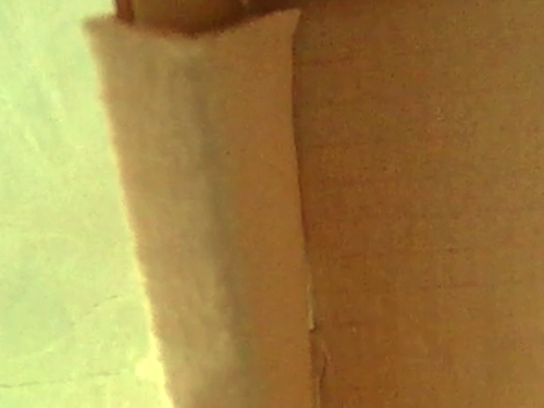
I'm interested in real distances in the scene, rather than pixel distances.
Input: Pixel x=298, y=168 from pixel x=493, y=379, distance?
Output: 1.3 in.
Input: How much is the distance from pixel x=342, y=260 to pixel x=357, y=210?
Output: 0.2 in.
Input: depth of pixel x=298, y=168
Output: 3.1 in.
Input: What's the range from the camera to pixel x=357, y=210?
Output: 3.1 in.
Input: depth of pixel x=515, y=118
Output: 2.9 in.
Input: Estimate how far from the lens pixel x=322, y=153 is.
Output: 3.0 in.
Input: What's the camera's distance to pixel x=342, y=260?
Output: 3.2 in.
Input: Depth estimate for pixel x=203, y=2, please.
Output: 2.6 in.
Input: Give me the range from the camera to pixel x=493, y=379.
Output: 3.3 in.
